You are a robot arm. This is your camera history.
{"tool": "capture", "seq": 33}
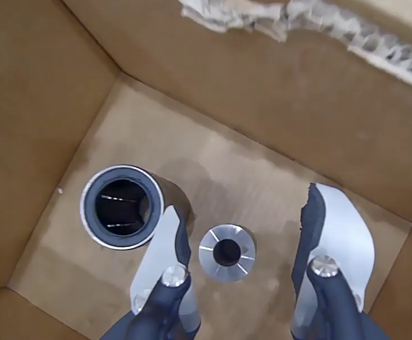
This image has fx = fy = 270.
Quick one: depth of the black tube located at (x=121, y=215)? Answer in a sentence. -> The black tube located at (x=121, y=215) is at a depth of 18.6 centimetres.
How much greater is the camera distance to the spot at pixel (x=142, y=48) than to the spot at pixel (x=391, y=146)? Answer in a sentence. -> Seen from the camera, the spot at pixel (x=142, y=48) lies further off than the spot at pixel (x=391, y=146) by about 7.0 centimetres.
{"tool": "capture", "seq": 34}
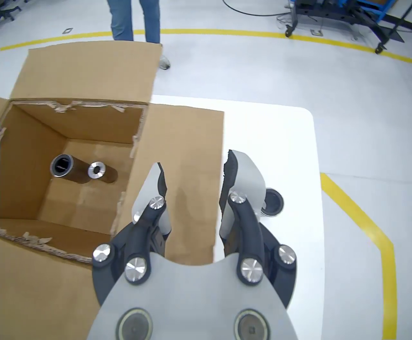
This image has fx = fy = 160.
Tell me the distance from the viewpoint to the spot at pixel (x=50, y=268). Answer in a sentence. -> The distance between the lens and the spot at pixel (x=50, y=268) is 16.5 centimetres.
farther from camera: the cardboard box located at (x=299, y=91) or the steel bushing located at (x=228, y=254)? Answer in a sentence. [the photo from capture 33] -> For the cardboard box located at (x=299, y=91) versus the steel bushing located at (x=228, y=254), the deeper object is the steel bushing.
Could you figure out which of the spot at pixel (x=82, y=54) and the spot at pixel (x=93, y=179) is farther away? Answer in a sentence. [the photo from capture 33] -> Looking at the spot at pixel (x=82, y=54) and the spot at pixel (x=93, y=179), the one further back is the spot at pixel (x=82, y=54).
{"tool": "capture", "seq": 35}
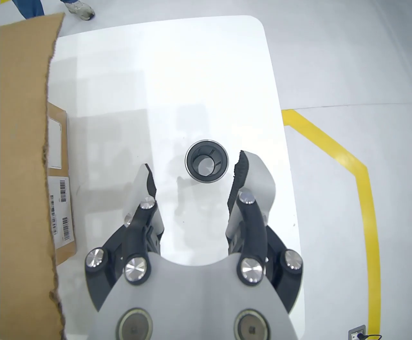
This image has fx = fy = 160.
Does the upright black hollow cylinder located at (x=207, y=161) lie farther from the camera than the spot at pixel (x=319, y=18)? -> No.
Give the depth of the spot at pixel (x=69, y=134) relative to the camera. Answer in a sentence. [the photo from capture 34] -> Measured from the camera, the spot at pixel (x=69, y=134) is 37.6 centimetres away.
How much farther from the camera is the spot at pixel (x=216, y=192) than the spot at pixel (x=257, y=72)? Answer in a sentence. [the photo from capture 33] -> Seen from the camera, the spot at pixel (x=216, y=192) lies further off than the spot at pixel (x=257, y=72) by about 9.8 centimetres.
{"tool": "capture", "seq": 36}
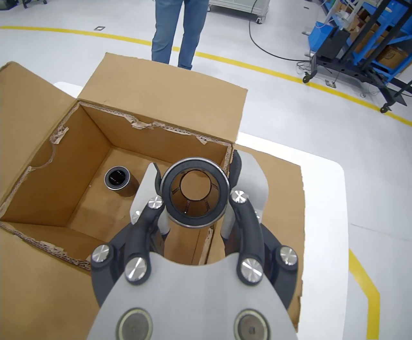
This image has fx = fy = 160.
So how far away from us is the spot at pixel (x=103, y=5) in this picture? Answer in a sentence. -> By my estimate, the spot at pixel (x=103, y=5) is 211.7 centimetres from the camera.
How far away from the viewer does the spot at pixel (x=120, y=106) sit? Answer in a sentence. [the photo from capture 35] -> The image puts the spot at pixel (x=120, y=106) at a depth of 25.3 centimetres.
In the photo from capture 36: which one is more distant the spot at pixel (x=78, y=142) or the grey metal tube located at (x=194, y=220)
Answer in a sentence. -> Seen from the camera, of the spot at pixel (x=78, y=142) and the grey metal tube located at (x=194, y=220) the further one is the spot at pixel (x=78, y=142).
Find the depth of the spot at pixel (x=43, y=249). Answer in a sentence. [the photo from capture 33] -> The spot at pixel (x=43, y=249) has a depth from the camera of 24.8 centimetres.
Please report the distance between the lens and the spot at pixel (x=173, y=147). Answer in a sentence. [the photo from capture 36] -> The z-distance from the camera to the spot at pixel (x=173, y=147) is 32.5 centimetres.
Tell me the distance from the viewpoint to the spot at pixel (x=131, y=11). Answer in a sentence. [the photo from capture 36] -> Along the camera's viewing axis, the spot at pixel (x=131, y=11) is 204.9 centimetres out.
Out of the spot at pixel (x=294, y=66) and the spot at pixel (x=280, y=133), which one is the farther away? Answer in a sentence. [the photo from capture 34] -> Depth comparison of the spot at pixel (x=294, y=66) and the spot at pixel (x=280, y=133): the farther is the spot at pixel (x=294, y=66).
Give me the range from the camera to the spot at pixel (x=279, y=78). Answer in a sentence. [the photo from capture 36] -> By my estimate, the spot at pixel (x=279, y=78) is 161.7 centimetres from the camera.
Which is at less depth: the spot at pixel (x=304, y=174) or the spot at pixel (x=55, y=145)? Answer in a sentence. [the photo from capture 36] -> Of the spot at pixel (x=304, y=174) and the spot at pixel (x=55, y=145), the one in front from the camera's view is the spot at pixel (x=55, y=145).
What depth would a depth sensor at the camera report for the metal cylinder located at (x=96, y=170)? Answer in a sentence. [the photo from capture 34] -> By my estimate, the metal cylinder located at (x=96, y=170) is 32.8 centimetres from the camera.
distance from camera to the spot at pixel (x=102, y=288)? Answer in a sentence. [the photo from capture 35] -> The camera depth at the spot at pixel (x=102, y=288) is 5.9 centimetres.
